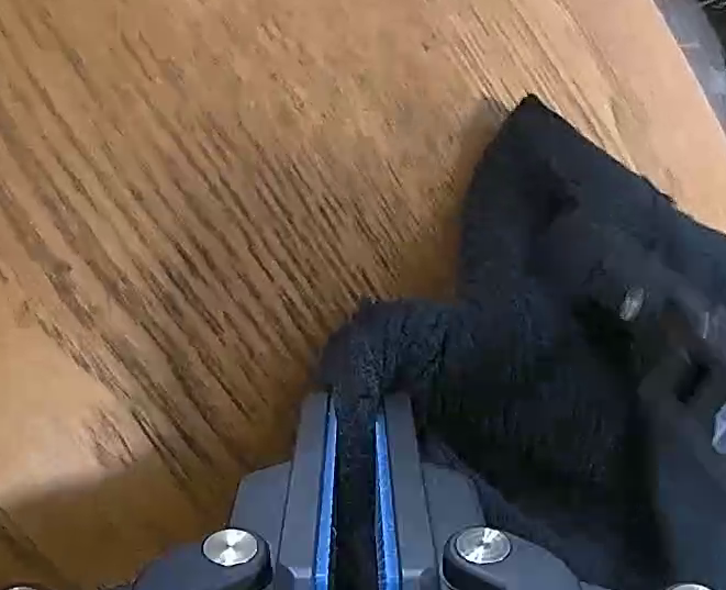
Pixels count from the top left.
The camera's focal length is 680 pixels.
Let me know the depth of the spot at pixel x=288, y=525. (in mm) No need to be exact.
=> Roughly 81 millimetres from the viewpoint.
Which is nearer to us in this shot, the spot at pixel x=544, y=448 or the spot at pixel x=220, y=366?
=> The spot at pixel x=220, y=366.
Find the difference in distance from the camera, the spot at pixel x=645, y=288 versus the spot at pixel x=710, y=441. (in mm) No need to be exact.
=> Just about 22 millimetres.
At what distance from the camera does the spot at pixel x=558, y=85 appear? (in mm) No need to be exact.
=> About 218 millimetres from the camera.
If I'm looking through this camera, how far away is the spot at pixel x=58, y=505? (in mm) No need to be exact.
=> Estimated at 91 millimetres.
